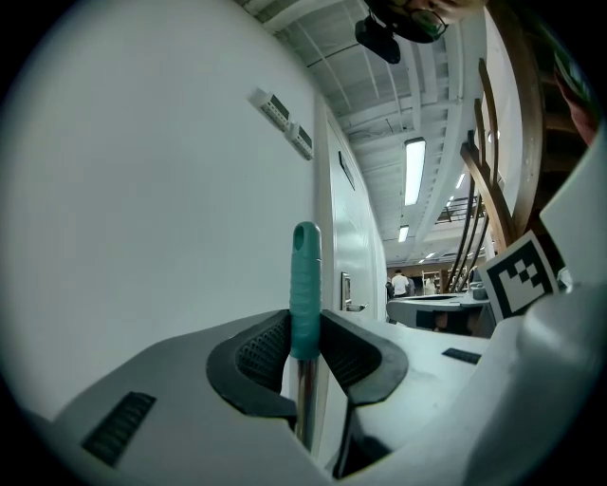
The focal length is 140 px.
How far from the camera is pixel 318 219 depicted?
1.272 feet

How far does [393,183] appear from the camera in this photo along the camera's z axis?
214.0cm

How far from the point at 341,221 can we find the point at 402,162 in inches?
77.28

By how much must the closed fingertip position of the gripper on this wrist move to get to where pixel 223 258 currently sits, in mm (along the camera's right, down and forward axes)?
(-102, -35, 44)

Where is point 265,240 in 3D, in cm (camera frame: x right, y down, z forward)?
(-6.0, -0.4, 21.5)

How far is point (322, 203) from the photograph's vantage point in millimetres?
408

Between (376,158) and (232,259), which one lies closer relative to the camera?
(232,259)

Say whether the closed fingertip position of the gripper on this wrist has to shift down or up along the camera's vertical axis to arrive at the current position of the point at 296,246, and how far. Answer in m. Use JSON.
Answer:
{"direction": "up", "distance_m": 0.051}

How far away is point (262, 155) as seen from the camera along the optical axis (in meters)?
0.226

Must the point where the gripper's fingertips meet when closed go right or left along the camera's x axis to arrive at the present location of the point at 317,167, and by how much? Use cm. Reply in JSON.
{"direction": "right", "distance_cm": 3.4}

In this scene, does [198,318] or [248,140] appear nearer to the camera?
[198,318]

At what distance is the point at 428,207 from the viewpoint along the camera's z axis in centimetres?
265.9

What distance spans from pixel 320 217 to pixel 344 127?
1185 millimetres

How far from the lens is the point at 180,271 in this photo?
0.366 ft

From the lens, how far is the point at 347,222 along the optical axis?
669mm

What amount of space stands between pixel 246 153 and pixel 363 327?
0.850 ft

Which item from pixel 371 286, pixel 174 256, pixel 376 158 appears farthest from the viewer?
pixel 376 158

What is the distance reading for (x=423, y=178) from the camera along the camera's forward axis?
6.238 ft

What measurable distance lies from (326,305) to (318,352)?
0.855ft

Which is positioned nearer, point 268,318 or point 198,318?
point 268,318

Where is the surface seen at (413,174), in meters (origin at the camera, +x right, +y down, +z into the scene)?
(1.307, -0.829, 1.382)

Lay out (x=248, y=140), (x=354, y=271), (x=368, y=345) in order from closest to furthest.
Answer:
(x=368, y=345)
(x=248, y=140)
(x=354, y=271)

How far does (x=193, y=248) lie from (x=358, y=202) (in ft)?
3.513

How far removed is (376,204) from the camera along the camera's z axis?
2.848 meters

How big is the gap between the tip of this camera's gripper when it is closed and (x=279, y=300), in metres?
0.129

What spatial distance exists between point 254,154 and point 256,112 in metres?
0.111

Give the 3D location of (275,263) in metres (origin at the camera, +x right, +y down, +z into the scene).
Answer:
(-0.046, 0.033, 0.227)
